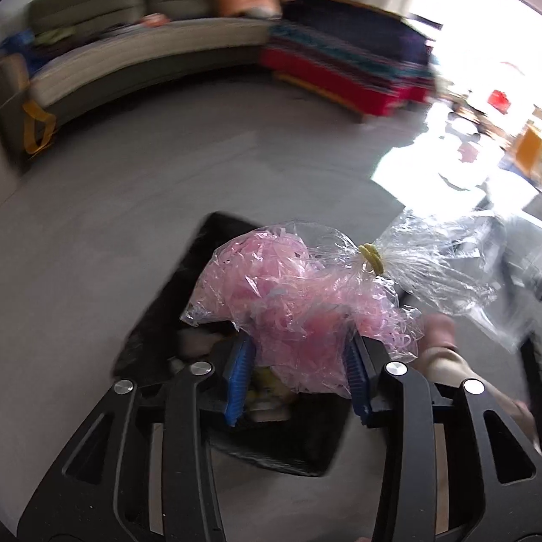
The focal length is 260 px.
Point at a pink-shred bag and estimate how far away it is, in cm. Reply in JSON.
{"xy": [296, 283], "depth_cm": 10.4}
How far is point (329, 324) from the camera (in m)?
0.099
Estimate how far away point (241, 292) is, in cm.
10.0
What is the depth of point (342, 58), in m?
1.067
